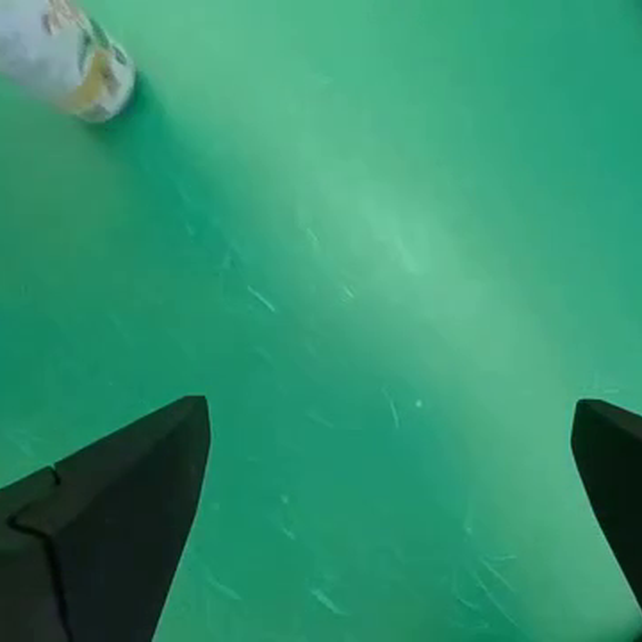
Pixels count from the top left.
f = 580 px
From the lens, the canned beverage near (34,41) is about 28.5 centimeters away.
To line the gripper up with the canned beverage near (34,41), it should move 16.4 centimeters left and 8.7 centimeters up.
